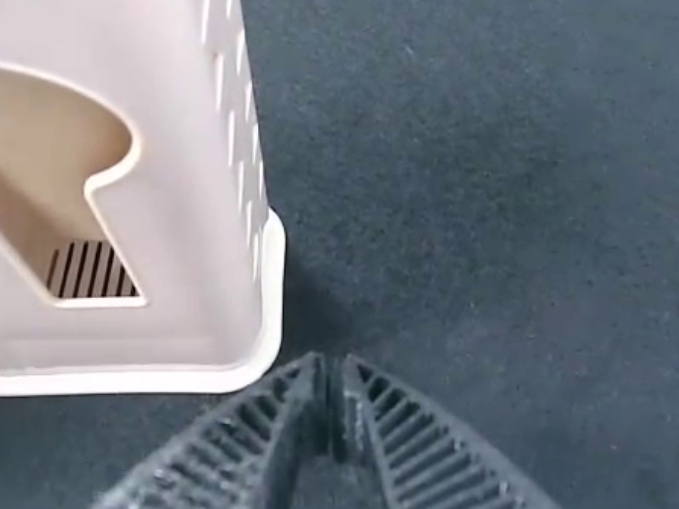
What depth does the camera see the spot at pixel (198, 404) at? Reply in plain English. By my estimate, the spot at pixel (198, 404) is 0.197 m from the camera.
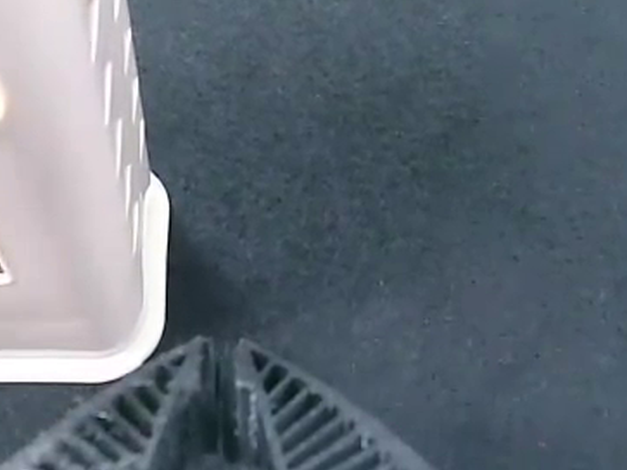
What depth does the camera see the spot at pixel (411, 254) at? Reply in plain English. By my estimate, the spot at pixel (411, 254) is 0.220 m from the camera.
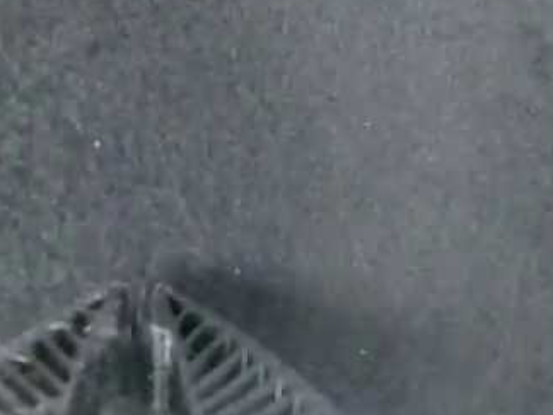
What depth does the camera see the spot at pixel (480, 352) at? Reply in plain English. By my estimate, the spot at pixel (480, 352) is 0.146 m from the camera.
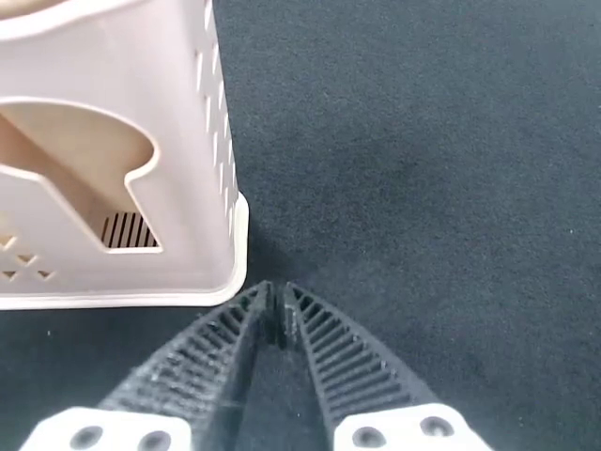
What depth does the camera see the spot at pixel (484, 292) at? Reply in plain English. By my estimate, the spot at pixel (484, 292) is 0.204 m from the camera.
